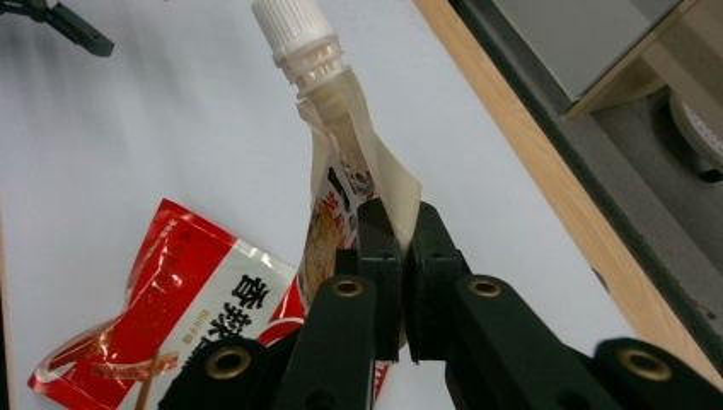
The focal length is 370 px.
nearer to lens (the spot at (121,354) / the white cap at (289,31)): the white cap at (289,31)
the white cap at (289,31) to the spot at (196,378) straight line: 7.3 centimetres
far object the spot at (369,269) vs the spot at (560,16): the spot at (560,16)
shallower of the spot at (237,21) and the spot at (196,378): the spot at (196,378)
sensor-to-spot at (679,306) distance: 115.5 centimetres
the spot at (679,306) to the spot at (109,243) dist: 151.0 centimetres
